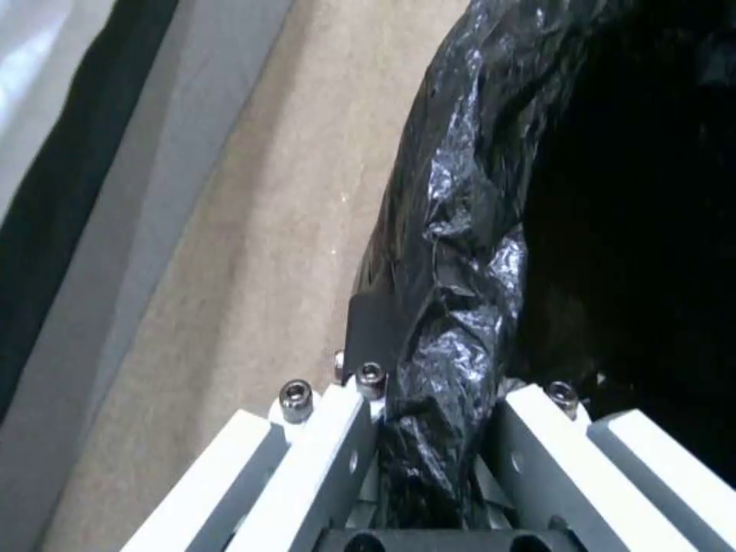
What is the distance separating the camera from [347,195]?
529mm

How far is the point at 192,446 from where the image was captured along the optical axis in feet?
1.47

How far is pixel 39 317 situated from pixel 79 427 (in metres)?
0.22

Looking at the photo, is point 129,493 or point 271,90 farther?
point 271,90

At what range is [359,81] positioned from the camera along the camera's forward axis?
23.39 inches

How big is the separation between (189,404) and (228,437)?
440mm

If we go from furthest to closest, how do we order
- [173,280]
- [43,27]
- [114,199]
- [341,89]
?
[341,89] → [173,280] → [114,199] → [43,27]

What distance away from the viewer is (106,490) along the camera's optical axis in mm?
444

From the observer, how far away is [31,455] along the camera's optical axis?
1.329 feet

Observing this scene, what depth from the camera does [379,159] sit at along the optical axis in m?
0.54

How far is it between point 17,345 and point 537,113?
366 millimetres

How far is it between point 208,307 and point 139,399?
0.389 feet

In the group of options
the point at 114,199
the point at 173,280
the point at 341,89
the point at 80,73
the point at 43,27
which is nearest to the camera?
the point at 43,27

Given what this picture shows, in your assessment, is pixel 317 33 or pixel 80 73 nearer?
pixel 80 73

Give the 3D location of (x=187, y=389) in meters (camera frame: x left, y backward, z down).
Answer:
(0.232, -0.472, 0.103)

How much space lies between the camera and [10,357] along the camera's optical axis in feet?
0.91

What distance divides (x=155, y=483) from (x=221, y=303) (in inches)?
6.98

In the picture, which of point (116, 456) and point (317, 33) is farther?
point (317, 33)

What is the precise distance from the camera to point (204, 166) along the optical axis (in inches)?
22.05

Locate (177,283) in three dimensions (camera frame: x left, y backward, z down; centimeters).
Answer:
(27.2, -52.4, 0.3)

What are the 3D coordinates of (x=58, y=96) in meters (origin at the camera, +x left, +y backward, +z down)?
(0.220, -0.261, -0.097)

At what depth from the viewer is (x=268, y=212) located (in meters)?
0.54

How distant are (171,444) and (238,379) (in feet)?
0.32
